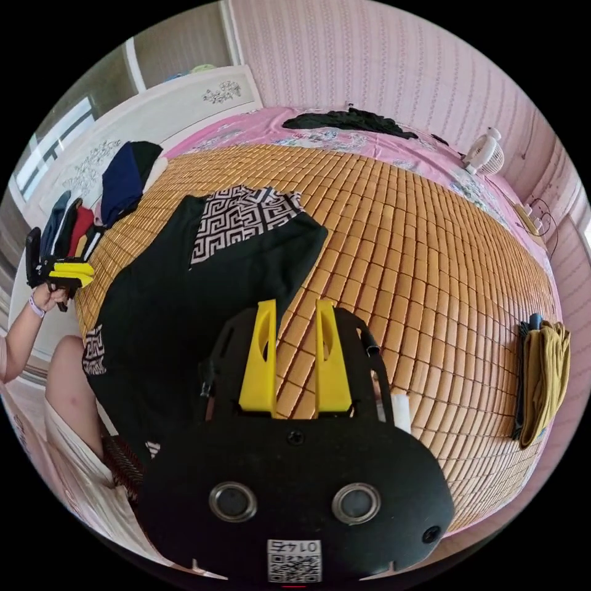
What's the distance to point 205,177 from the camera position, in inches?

17.7 in

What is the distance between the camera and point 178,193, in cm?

43.3 cm

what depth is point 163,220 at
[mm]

382 mm

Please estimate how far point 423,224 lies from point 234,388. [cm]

44.1 cm

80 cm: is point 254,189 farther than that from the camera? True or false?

false

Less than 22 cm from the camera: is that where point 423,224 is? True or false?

false

